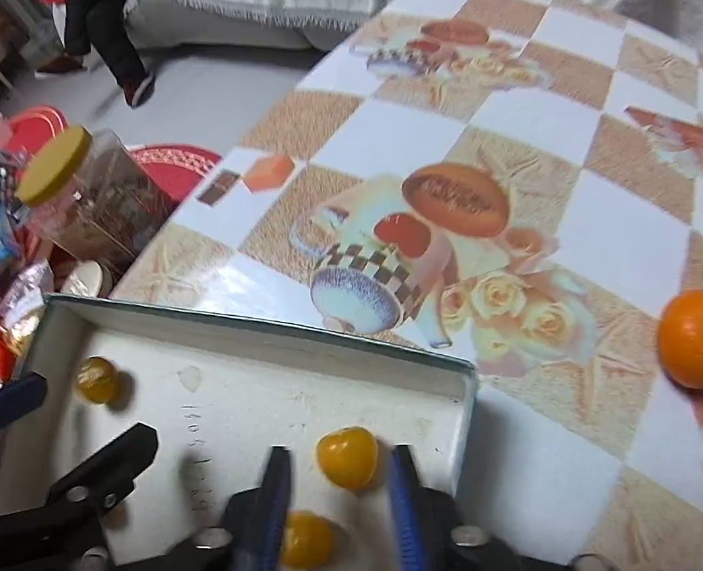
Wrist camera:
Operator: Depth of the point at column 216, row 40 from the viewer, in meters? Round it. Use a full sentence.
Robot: The z-distance from the camera to the point at column 216, row 40 is 1.23 m.
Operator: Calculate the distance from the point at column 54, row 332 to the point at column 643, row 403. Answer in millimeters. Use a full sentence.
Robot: The segment joining the point at column 54, row 332 and the point at column 643, row 403 has a length of 279 mm.
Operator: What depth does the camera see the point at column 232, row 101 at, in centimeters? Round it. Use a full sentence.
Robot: From the viewpoint of this photo, the point at column 232, row 101 is 126 cm away.
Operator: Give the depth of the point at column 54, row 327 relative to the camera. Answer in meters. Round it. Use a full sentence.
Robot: The depth of the point at column 54, row 327 is 0.18 m.
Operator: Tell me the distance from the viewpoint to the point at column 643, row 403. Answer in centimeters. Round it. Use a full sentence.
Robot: The distance from the camera to the point at column 643, row 403 is 13 cm.
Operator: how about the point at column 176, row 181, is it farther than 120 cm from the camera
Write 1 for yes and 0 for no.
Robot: 0
